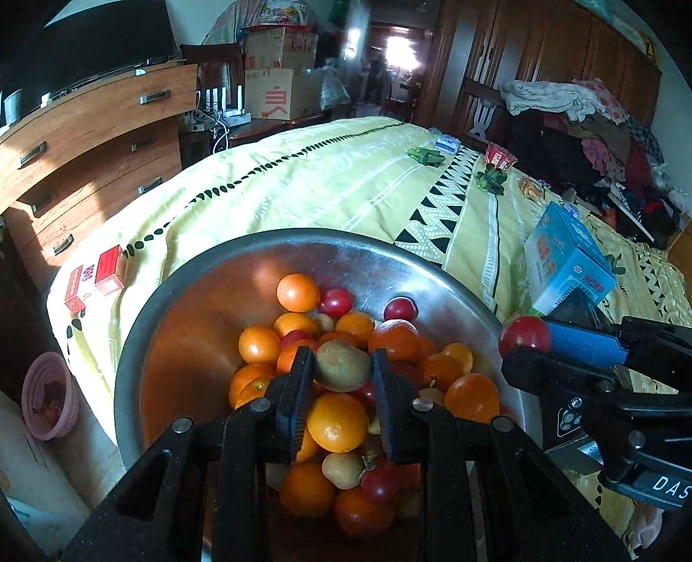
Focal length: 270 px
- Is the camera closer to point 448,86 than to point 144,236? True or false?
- false
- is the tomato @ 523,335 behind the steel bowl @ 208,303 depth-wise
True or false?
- false
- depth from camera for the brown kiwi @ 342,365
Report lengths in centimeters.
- about 10.9 centimetres
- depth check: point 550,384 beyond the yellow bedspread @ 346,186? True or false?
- false
